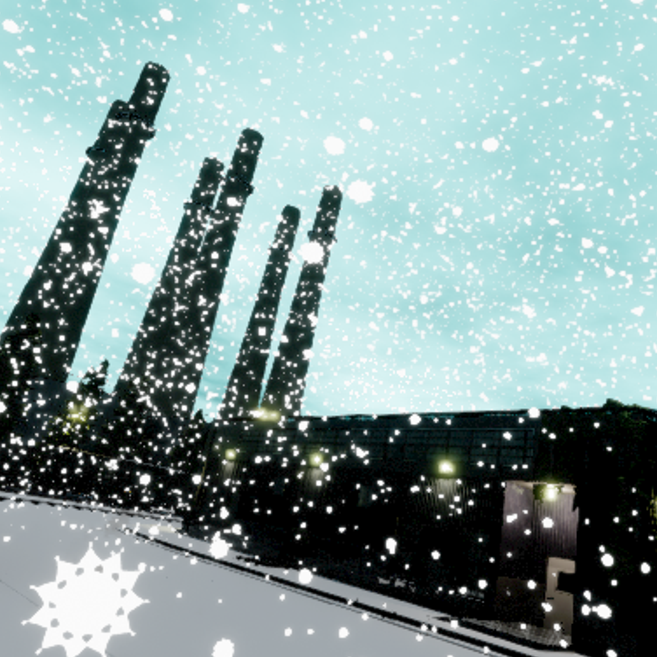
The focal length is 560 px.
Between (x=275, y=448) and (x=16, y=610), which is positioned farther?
(x=275, y=448)

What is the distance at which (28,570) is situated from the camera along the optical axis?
16542 millimetres

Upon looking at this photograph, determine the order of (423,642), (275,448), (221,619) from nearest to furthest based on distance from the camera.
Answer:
(221,619) < (423,642) < (275,448)

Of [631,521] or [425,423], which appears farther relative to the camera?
[425,423]

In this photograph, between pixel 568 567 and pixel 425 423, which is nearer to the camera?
pixel 568 567

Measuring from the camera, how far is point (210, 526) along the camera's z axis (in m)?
36.6

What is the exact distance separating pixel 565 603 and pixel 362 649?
10.4 m

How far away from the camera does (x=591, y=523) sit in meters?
18.1

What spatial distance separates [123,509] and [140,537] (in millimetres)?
32127

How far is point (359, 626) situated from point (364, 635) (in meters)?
1.32

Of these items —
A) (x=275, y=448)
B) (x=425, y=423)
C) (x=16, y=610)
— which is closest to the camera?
(x=16, y=610)

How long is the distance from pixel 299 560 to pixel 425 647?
14.6 metres

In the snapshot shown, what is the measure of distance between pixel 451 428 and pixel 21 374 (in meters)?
61.0

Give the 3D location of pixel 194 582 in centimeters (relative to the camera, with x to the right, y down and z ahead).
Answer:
(-446, 890, 1974)

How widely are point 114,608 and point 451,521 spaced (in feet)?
76.4

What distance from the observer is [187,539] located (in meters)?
35.6

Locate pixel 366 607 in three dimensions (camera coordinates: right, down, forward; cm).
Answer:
(143, 998, 1964)

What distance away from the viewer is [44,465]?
64.5 meters

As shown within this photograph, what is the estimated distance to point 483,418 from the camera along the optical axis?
23104mm

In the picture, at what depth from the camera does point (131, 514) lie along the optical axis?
5588 centimetres

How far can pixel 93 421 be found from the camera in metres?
75.9

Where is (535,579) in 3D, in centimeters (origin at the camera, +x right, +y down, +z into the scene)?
(808, 986, 2088)

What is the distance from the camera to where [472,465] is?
22.7m
